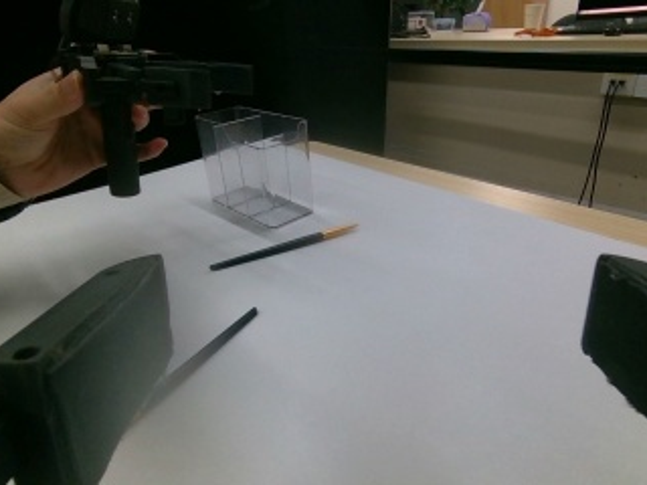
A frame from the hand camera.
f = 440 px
State how much farther from the camera the point at (439, 47) is than the point at (292, 296). Tell me briefly. -> Around 1.070 m deeper.
Determine the distance from the point at (571, 391) to the point at (635, 397). Tell me briefly. -> ~0.200 m
Distance from camera to the point at (635, 397): does it exceed 0.1 m? True or false? -> false
hey which is further back, the point at (464, 55) or the point at (265, 106)
Answer in a sentence. -> That's the point at (464, 55).
What's the camera depth reading for the point at (571, 391)? Answer in a sentence. -> That's 0.241 m.
Distance of the point at (629, 322) from camera < 0.2 m? True or false? -> true
Using depth, how far is the point at (439, 47) from the point at (464, 55)? Answer in a sentence. -> It comes to 0.140 m.
